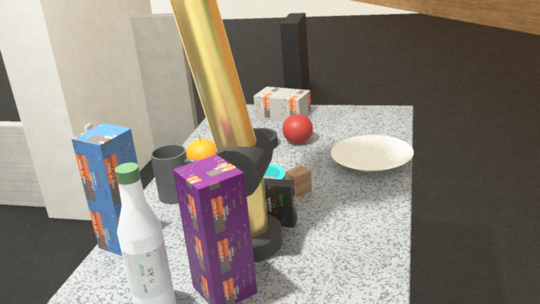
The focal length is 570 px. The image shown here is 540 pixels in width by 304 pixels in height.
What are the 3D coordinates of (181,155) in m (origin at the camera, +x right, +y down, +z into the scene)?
(-0.169, 0.007, 1.085)

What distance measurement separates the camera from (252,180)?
2.807ft

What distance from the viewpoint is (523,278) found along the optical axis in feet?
5.99

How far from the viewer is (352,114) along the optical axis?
145.7 centimetres

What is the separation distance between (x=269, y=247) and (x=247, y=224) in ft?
0.44

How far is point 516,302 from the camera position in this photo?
1.73m

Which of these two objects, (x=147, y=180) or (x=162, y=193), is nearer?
(x=162, y=193)

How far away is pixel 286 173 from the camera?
1.10 metres

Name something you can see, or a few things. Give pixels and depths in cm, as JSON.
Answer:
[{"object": "mug", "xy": [166, 170], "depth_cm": 108.1}, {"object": "block", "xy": [300, 180], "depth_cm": 108.7}, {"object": "bottle", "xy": [142, 242], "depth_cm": 75.9}, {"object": "box", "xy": [216, 230], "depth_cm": 76.8}]

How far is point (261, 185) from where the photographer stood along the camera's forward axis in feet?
2.96

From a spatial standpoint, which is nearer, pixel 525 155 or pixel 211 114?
pixel 211 114

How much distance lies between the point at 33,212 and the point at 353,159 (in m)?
1.77

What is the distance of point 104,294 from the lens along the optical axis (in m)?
0.88

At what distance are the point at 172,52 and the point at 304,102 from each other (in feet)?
4.47

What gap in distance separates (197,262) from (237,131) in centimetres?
20.0

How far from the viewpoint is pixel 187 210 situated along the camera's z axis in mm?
790

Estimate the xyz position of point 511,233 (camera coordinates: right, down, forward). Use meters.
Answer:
(0.874, 0.293, 2.055)

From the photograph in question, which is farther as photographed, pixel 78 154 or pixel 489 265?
pixel 489 265
